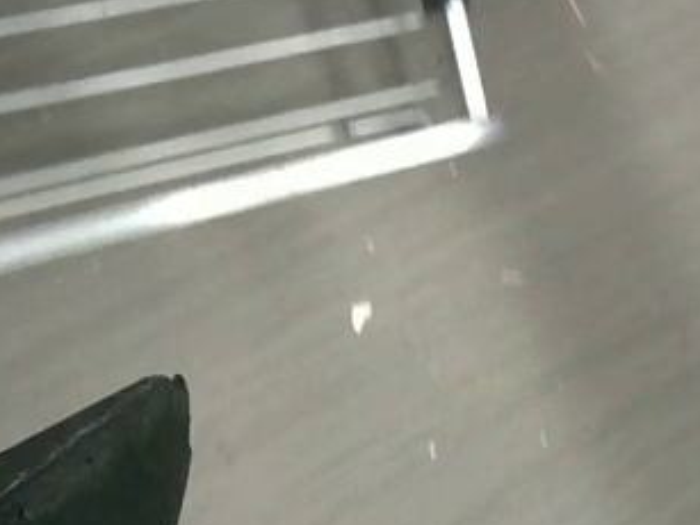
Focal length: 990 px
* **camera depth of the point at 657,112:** 413 mm
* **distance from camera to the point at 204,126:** 364 mm
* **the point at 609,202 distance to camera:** 410 mm
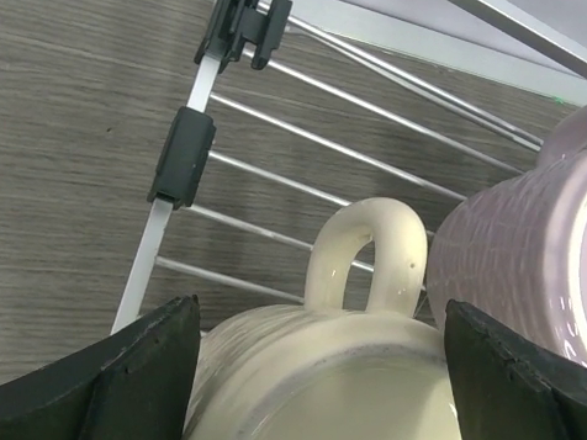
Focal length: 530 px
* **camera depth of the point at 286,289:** 271 mm
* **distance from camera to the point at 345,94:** 298 mm
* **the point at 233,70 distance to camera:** 280 mm
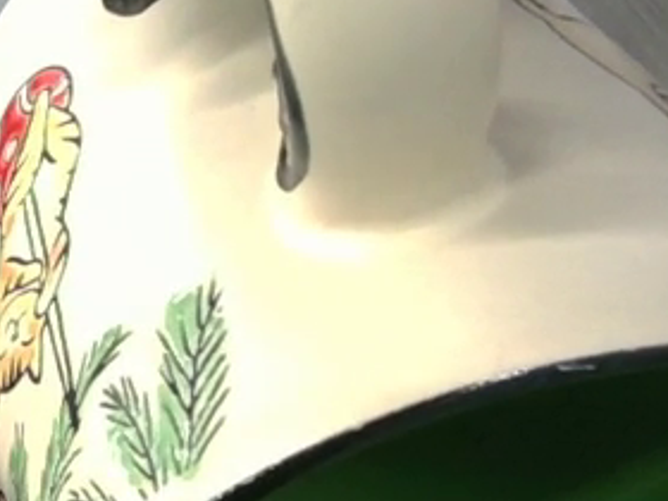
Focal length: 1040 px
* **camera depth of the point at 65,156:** 118 mm
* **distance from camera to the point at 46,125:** 124 mm
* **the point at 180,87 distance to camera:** 115 mm
